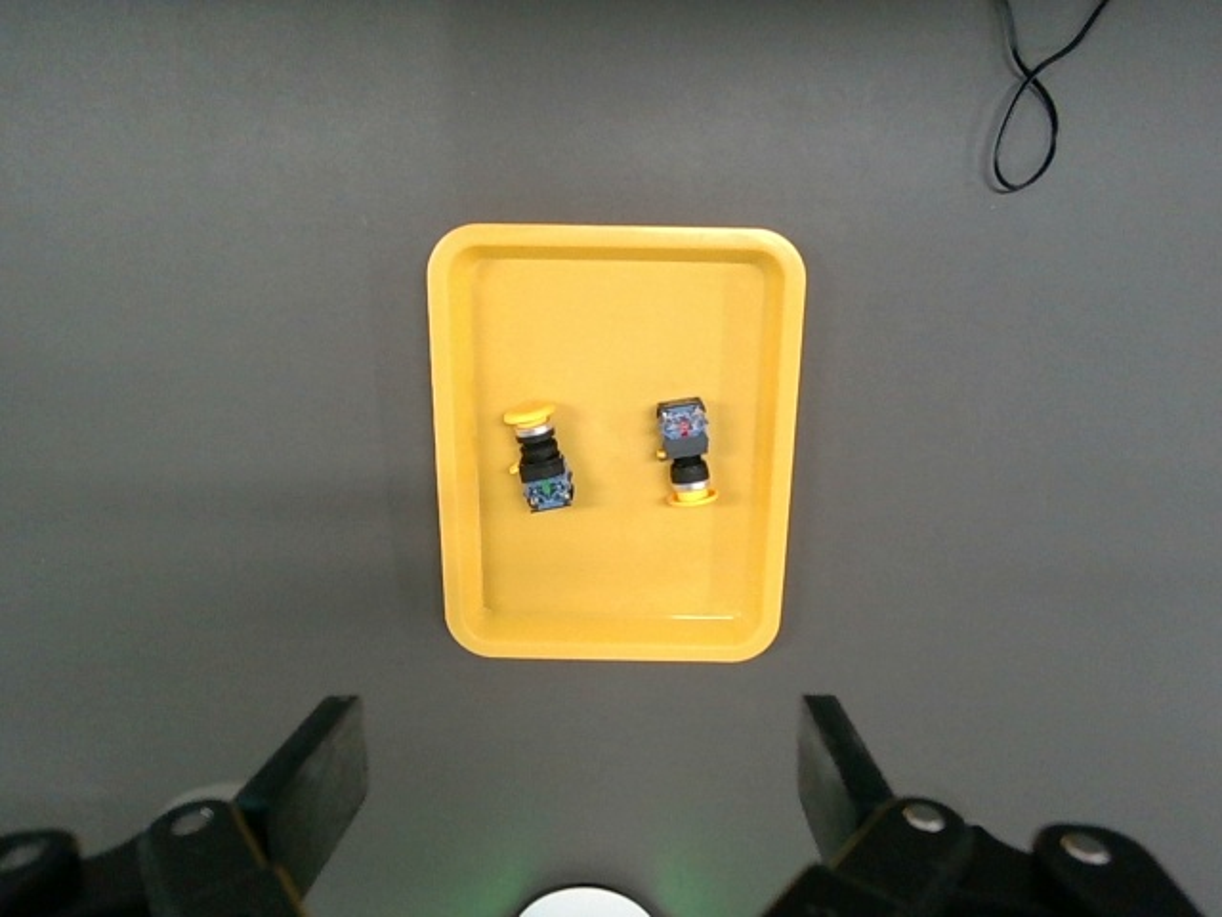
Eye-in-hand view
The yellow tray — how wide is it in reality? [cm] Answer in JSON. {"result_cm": 26.8}
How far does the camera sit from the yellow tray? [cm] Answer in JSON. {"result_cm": 53.7}
